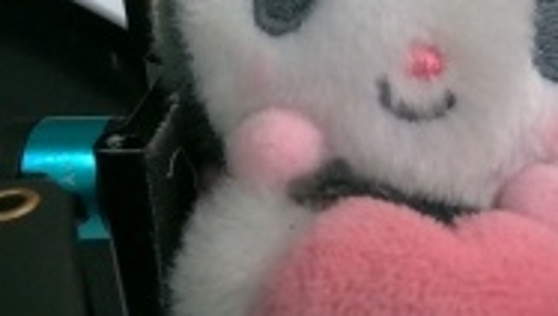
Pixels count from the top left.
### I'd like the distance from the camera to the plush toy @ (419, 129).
7.5 cm

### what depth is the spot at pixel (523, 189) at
7.5 cm

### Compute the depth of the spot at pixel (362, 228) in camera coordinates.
6.8 cm

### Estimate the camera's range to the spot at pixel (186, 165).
9.3 cm

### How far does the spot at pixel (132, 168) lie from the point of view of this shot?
8.3 cm

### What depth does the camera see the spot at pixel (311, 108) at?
7.9 cm

